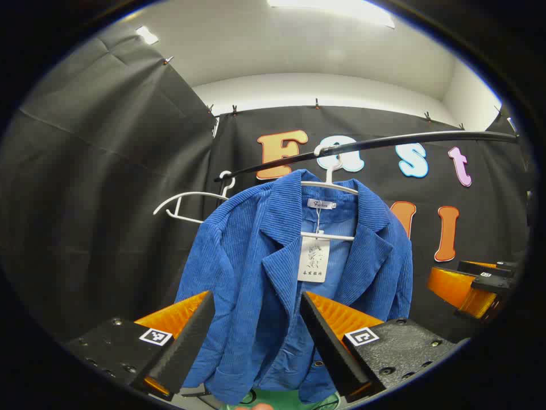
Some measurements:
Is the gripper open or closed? It is open
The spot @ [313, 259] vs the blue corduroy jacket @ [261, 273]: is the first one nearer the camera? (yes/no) No.
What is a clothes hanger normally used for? It is used to hang up clothes so they keep their shape.
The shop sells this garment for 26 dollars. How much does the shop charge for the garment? The shop charges 26 dollars for it.
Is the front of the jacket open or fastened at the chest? Open at the chest
